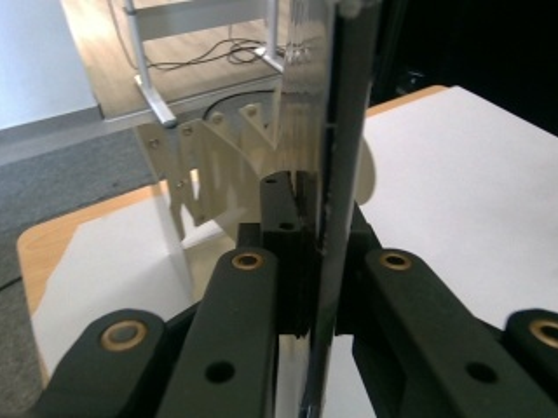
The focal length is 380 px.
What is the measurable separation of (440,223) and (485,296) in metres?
0.11

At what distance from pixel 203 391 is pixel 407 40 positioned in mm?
2005

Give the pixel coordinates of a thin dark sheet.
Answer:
(333, 229)

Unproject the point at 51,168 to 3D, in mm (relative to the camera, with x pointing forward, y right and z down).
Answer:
(1530, -930, -168)

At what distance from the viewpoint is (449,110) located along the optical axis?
0.67 metres

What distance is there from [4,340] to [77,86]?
3.548ft

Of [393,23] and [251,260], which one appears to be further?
[393,23]

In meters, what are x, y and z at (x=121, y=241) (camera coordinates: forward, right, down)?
(0.448, -0.188, 0.038)

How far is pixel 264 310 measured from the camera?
64mm

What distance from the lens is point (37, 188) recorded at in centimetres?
144.0

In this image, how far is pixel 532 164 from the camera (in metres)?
0.57

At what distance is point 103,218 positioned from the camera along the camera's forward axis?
476 mm

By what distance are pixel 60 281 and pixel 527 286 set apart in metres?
0.51

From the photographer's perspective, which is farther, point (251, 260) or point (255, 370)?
point (251, 260)

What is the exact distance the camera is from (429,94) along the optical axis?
0.72m

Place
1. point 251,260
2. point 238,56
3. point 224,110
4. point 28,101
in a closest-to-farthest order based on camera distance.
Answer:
point 251,260, point 28,101, point 224,110, point 238,56

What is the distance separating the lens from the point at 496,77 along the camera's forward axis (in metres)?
1.40

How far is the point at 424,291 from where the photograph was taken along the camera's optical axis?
6.9 cm
